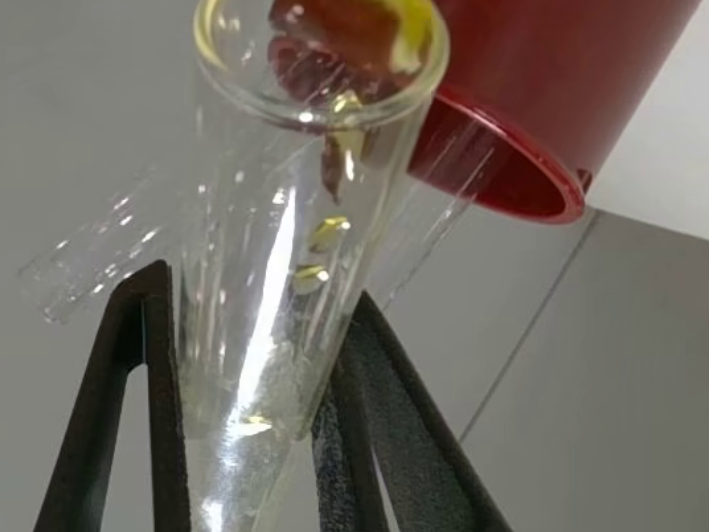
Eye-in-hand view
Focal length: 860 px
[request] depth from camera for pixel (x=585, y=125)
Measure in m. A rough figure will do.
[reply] Roughly 0.18 m.
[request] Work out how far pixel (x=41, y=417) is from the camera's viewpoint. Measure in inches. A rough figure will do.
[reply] Roughly 15 in.
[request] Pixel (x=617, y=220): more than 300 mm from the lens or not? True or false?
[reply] True.
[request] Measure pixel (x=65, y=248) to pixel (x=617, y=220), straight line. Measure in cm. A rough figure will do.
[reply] Roughly 38 cm.
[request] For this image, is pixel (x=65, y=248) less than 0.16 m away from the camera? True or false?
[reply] False.
